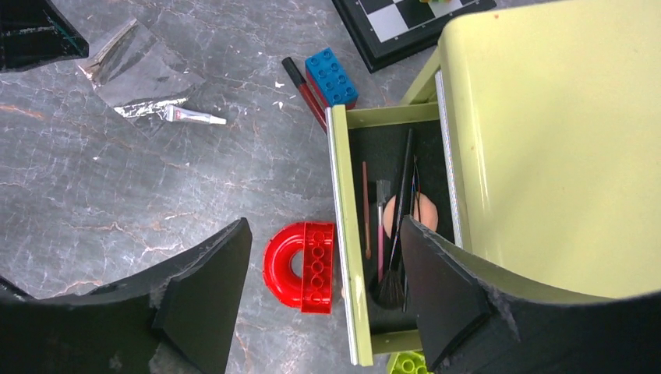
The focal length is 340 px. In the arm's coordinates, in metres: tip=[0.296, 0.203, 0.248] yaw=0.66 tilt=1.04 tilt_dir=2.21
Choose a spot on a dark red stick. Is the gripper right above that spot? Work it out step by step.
Dark red stick: pixel (288, 62)
Going straight down, the gripper lands at: (320, 233)
Gap right in the picture ≈ -0.039 m
Gap up in the picture ≈ 0.199 m
Picture right, in the arm's axes = (cos(yaw), sin(yaw)) = (cos(0.66), sin(0.66)) = (0.790, 0.613)
Picture up, in the arm's axes = (-sin(yaw), cos(yaw)) = (-0.613, 0.790)
Move = gap right * picture right + gap up * picture up = -0.039 * (0.790, 0.613) + 0.199 * (-0.613, 0.790) = (-0.153, 0.133) m
Goal = tip + move = (0.296, 0.203) + (-0.153, 0.133) = (0.143, 0.336) m
Length of the move = sqrt((-0.153)^2 + 0.133^2) = 0.203 m
Lined up (within 0.02 m)? 0.203 >= 0.02, so no
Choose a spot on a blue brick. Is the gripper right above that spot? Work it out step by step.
Blue brick: pixel (336, 89)
Going straight down, the gripper lands at: (320, 233)
Gap right in the picture ≈ 0.016 m
Gap up in the picture ≈ 0.154 m
Picture right, in the arm's axes = (cos(yaw), sin(yaw)) = (cos(0.66), sin(0.66)) = (0.790, 0.613)
Picture up, in the arm's axes = (-sin(yaw), cos(yaw)) = (-0.613, 0.790)
Move = gap right * picture right + gap up * picture up = 0.016 * (0.790, 0.613) + 0.154 * (-0.613, 0.790) = (-0.082, 0.131) m
Goal = tip + move = (0.296, 0.203) + (-0.082, 0.131) = (0.214, 0.334) m
Length of the move = sqrt((-0.082)^2 + 0.131^2) = 0.155 m
Lined up (within 0.02 m)? 0.155 >= 0.02, so no
